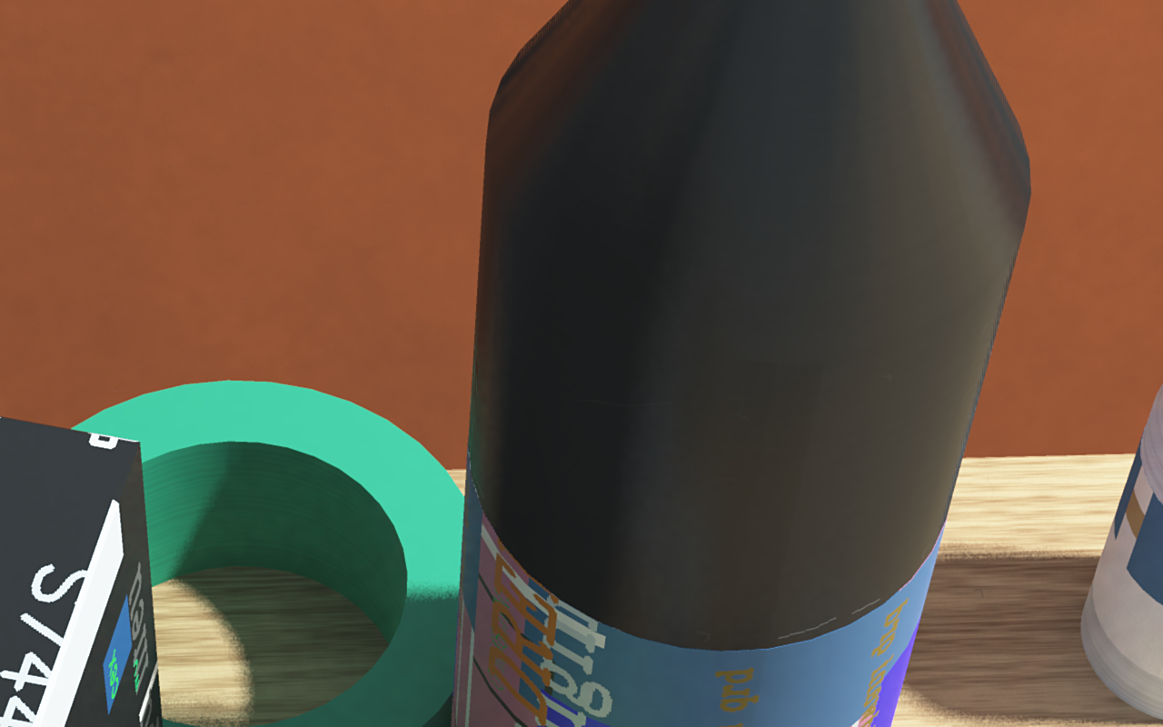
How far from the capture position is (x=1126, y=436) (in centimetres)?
120.6

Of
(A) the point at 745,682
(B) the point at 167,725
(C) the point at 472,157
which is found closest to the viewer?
(A) the point at 745,682

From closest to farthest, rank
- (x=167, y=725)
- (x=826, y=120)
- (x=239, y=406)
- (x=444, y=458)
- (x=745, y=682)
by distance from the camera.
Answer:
1. (x=826, y=120)
2. (x=745, y=682)
3. (x=167, y=725)
4. (x=239, y=406)
5. (x=444, y=458)

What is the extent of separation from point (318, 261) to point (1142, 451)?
0.491m

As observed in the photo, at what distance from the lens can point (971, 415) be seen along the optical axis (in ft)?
1.636

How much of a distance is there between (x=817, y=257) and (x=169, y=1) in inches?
22.64

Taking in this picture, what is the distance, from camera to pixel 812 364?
447mm

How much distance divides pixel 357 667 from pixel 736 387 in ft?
0.831

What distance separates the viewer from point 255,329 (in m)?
1.111

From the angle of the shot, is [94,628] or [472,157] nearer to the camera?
[94,628]

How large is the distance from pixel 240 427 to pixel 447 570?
6.1 cm

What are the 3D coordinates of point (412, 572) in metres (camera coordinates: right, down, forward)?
(-0.037, 0.046, 0.642)

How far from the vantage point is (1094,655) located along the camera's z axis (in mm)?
694

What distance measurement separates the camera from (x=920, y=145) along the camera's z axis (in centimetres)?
44.1

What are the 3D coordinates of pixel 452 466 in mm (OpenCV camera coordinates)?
(-52, 41, 1186)

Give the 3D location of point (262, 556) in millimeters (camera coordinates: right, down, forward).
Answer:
(-75, 46, 696)

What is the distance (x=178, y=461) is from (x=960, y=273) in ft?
0.853

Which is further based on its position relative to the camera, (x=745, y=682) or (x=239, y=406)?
(x=239, y=406)

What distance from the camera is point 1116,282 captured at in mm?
1130

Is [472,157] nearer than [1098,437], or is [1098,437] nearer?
[472,157]

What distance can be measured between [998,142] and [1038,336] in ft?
2.301

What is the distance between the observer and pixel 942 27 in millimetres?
442

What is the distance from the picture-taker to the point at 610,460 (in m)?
0.474
